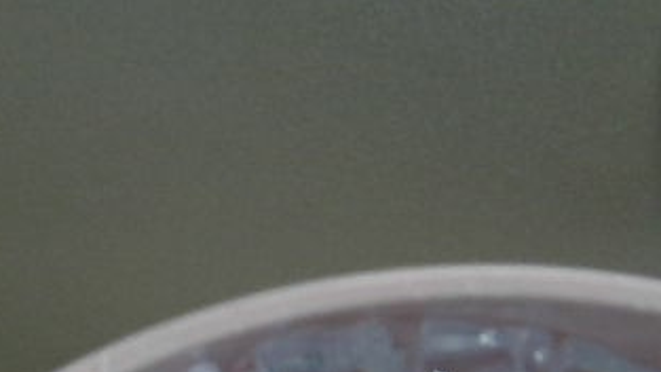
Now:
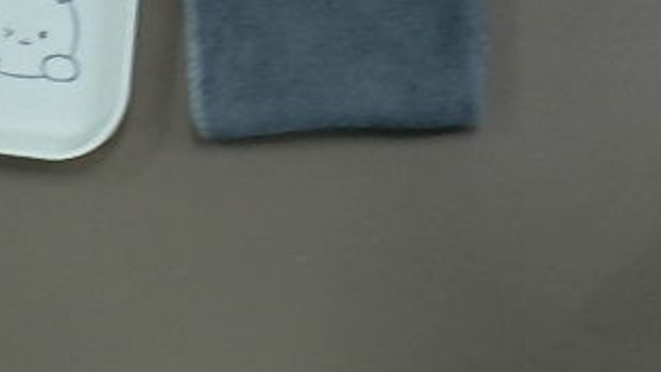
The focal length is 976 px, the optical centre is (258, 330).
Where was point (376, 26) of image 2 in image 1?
out of view
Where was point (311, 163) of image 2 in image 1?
out of view
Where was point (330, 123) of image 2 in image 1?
out of view
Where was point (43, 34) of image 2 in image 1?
out of view
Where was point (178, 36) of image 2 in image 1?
out of view
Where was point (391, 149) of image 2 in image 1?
out of view
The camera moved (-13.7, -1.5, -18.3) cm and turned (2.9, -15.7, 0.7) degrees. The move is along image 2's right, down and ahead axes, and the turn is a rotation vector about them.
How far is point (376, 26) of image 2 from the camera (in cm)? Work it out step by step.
In image 1: out of view, so can't triangulate
Depth by eye ~ 39.8 cm
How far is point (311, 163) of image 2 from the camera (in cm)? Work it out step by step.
In image 1: out of view, so can't triangulate
Depth by eye ~ 42.0 cm
